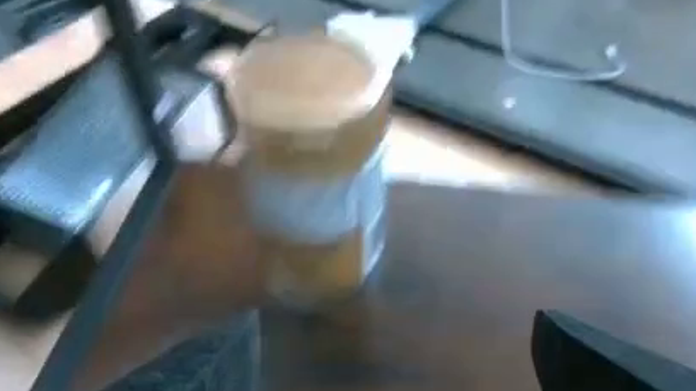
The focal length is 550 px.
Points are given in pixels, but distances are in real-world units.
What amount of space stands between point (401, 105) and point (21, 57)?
43.2 cm

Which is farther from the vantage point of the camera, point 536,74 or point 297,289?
point 536,74

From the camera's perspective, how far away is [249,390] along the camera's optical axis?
96 millimetres

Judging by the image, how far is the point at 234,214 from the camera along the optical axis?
308 mm

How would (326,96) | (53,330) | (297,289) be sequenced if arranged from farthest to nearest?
(53,330) > (297,289) > (326,96)

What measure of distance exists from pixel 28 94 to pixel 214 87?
0.788 feet

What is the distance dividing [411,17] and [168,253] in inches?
80.55

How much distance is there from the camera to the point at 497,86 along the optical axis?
1.953 metres

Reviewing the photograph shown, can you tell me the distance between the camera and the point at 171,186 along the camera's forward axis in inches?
12.70

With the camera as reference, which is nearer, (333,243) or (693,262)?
(333,243)

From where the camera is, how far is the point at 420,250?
28.9 centimetres

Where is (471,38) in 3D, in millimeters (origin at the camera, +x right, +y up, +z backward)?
(477, 601, -2173)

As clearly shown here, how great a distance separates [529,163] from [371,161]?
0.320m

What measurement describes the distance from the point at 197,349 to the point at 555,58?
7.217 ft

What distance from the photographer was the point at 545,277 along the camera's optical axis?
275 millimetres

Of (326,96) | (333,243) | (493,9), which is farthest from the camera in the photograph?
(493,9)

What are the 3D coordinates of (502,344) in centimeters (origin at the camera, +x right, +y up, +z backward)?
(7.1, -6.8, -24.9)

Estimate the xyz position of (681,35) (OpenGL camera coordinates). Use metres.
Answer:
(1.300, 0.622, -2.185)

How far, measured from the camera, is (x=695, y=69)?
2017 mm

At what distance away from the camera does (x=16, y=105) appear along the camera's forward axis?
1.780ft

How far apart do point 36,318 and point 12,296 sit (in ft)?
0.070

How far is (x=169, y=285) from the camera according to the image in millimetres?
274

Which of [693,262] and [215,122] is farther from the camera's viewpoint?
[215,122]
